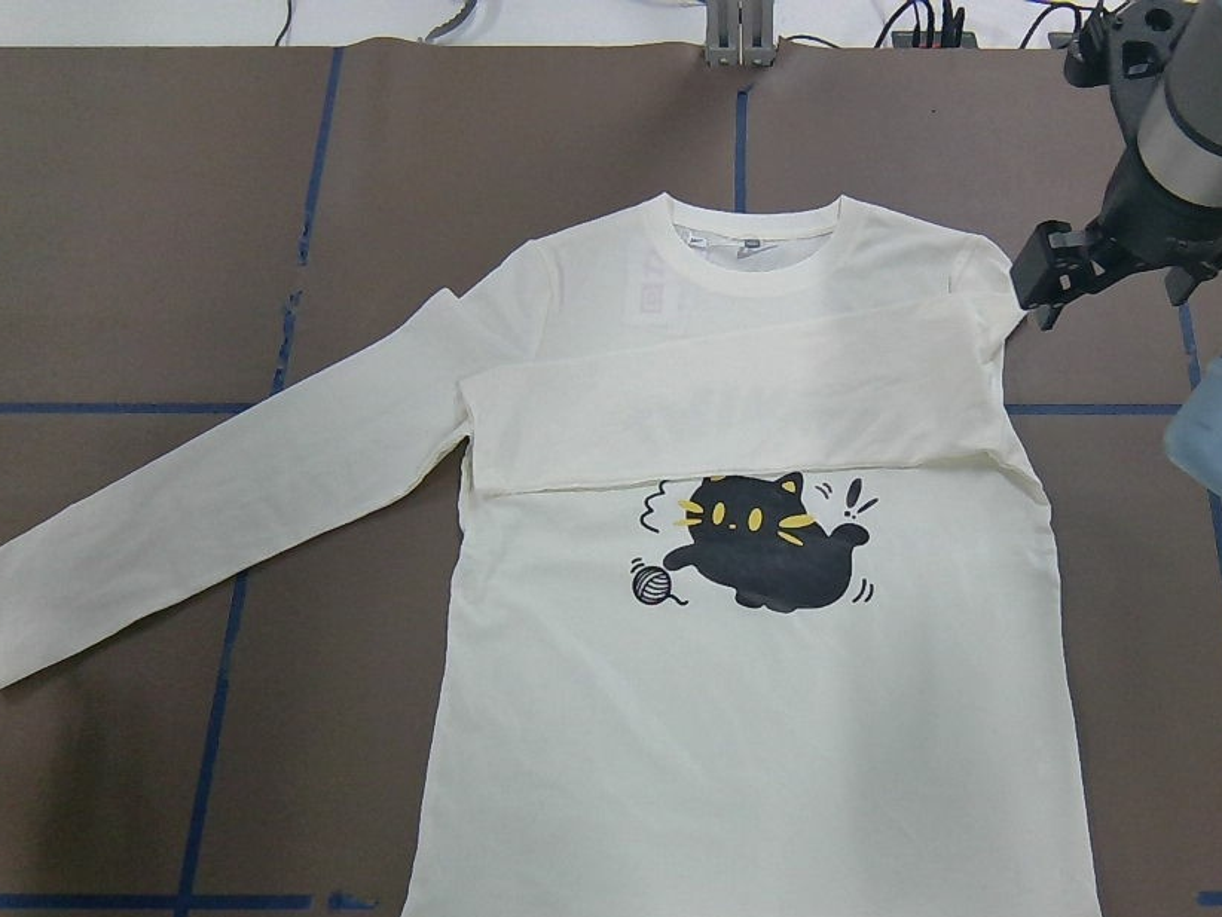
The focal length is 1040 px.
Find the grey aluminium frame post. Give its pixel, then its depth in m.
(741, 34), 0.989 m
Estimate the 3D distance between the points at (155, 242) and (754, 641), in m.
0.663
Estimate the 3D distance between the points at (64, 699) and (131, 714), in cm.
5.2
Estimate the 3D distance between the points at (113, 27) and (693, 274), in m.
0.789
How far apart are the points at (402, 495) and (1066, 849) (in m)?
0.594
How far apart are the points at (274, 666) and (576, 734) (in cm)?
24.6
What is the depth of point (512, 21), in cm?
119.9
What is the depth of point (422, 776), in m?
0.787
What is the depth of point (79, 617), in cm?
82.2
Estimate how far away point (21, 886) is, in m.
0.758
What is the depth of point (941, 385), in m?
0.894
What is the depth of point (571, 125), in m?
1.010
